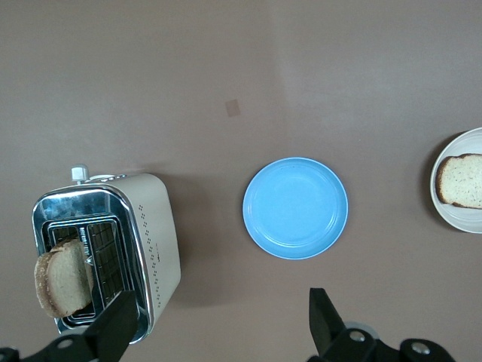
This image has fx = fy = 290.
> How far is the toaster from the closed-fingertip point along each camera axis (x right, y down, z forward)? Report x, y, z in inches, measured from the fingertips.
(-6.4, -0.8, 9.5)
